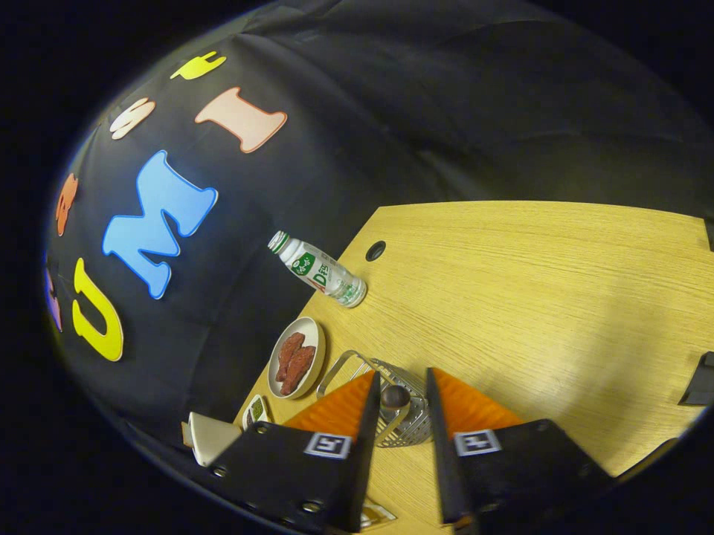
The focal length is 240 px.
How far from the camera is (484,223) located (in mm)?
294

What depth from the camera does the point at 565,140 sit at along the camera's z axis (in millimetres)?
290

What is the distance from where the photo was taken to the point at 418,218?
446mm

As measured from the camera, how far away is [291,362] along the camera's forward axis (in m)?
0.435

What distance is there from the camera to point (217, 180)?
1.746 feet

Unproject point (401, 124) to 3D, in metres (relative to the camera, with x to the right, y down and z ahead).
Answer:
(0.100, -0.469, 0.573)

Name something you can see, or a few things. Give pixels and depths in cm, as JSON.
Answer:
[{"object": "pale wood-grain tabletop", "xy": [554, 297], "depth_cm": 16.6}, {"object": "small white plastic drink bottle", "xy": [317, 269], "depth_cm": 37.7}]

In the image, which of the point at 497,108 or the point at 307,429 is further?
the point at 497,108

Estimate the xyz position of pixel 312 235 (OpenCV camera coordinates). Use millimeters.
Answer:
(-124, -98, 651)

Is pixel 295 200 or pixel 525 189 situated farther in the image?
pixel 295 200

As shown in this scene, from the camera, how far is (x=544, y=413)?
11.5cm

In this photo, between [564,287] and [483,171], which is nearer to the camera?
[564,287]

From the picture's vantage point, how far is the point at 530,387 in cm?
13.9

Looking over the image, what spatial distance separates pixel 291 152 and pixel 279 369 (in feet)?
2.021

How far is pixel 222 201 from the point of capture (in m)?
0.551

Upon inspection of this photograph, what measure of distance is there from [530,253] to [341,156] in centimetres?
60.0

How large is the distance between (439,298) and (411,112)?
571mm

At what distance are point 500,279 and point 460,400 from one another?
18.2 cm
